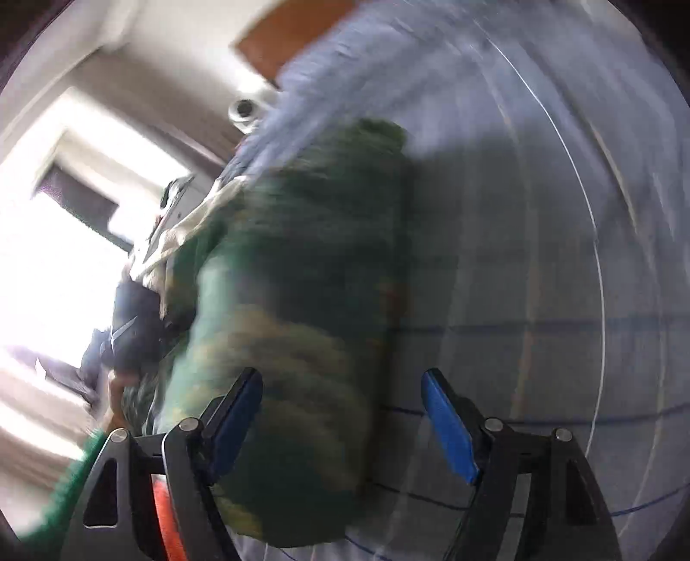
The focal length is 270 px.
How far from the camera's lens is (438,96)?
0.284 meters

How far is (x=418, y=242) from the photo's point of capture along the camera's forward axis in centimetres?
18.1

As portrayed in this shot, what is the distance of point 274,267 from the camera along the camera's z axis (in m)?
0.146

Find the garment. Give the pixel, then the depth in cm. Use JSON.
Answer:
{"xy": [302, 268], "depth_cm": 14.8}

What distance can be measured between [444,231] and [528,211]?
0.206ft

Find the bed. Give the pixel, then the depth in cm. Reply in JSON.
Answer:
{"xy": [539, 259], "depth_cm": 11.6}

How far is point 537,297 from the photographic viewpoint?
0.361 ft

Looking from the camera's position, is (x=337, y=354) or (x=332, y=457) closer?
(x=332, y=457)

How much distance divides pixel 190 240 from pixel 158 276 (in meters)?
0.449

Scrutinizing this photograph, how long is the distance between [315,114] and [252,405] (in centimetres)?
70.1

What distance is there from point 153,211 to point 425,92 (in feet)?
8.868

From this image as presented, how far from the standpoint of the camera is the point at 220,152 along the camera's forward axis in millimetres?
1833

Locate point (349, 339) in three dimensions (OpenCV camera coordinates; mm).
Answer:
(5, 22, 142)

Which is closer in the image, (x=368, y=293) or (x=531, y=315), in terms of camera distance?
(x=531, y=315)

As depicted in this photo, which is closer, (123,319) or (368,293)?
(368,293)

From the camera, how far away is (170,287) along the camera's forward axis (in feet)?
0.798

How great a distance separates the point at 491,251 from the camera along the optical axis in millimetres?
142

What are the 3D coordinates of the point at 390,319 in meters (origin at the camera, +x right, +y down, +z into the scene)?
(0.032, 0.013, 0.163)

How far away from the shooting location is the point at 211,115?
5.604 feet
